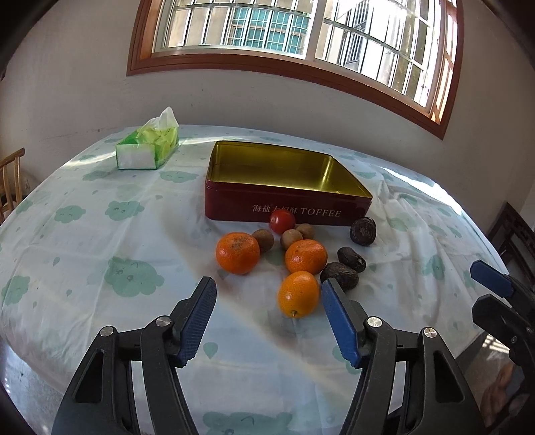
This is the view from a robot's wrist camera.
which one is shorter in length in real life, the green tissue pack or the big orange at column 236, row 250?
the big orange

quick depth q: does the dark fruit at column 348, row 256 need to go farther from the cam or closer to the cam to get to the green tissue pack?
farther

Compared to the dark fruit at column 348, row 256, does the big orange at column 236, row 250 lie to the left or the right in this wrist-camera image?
left

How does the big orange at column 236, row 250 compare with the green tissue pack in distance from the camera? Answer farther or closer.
closer

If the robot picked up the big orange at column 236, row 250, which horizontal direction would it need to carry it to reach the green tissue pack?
left

